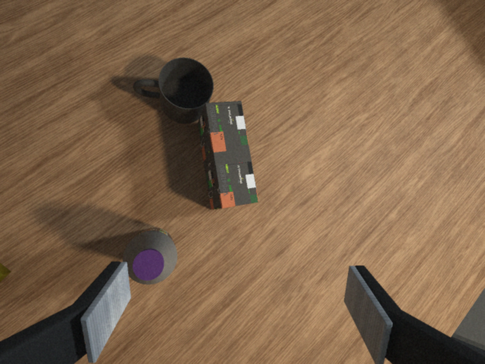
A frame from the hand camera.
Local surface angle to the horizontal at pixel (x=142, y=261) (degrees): 0
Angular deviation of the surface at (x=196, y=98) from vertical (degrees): 90
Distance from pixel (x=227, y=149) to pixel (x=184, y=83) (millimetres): 171
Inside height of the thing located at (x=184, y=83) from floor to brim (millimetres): 67
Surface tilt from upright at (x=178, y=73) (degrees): 1
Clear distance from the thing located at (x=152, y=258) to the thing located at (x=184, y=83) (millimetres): 178
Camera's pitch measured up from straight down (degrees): 17
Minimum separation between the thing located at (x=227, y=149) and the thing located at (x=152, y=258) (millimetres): 78
